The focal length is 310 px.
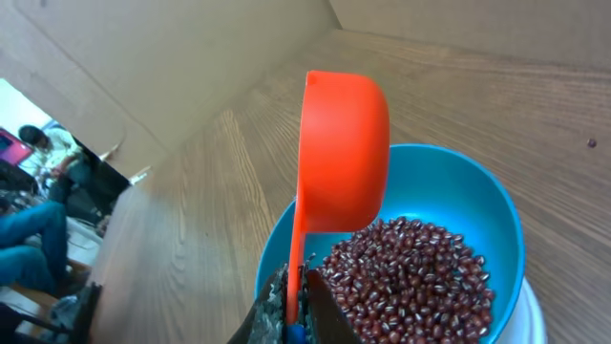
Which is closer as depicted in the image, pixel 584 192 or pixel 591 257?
pixel 591 257

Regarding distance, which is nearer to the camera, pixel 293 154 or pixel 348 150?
pixel 348 150

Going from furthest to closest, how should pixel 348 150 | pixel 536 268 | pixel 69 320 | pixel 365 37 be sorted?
pixel 365 37 > pixel 69 320 > pixel 536 268 > pixel 348 150

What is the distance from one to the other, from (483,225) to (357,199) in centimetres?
14.8

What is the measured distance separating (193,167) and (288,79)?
325 mm

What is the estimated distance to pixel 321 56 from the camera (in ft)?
2.590

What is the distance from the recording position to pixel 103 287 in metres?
0.577

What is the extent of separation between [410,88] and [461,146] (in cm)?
16.7

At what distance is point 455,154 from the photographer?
0.641ft

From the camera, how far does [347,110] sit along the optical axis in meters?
0.098

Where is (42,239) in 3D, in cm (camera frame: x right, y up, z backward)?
(-166.9, -44.1, -196.8)

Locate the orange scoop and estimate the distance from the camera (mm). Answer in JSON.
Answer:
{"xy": [345, 152], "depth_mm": 95}

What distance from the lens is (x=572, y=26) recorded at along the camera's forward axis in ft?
1.000

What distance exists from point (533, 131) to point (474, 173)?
17.3 centimetres

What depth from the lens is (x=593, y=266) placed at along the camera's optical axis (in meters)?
0.206

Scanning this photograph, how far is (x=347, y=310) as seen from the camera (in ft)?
0.697

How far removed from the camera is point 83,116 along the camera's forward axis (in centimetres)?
82.5

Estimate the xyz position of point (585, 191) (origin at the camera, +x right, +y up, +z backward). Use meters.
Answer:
(0.220, -0.016, -0.240)
